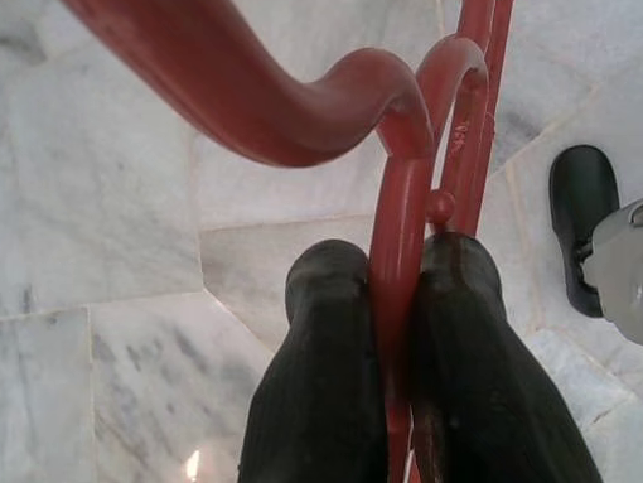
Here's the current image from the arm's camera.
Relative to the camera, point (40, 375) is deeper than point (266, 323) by 14.3 centimeters.
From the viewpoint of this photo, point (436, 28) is 63.1 centimeters away.
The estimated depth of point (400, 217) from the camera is 8.0 centimeters.
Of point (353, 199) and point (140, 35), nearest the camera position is point (140, 35).
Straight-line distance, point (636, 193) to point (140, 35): 63.0 centimeters.
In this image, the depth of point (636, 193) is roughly 56.2 centimeters.
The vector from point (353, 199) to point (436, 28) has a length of 23.9 centimeters.
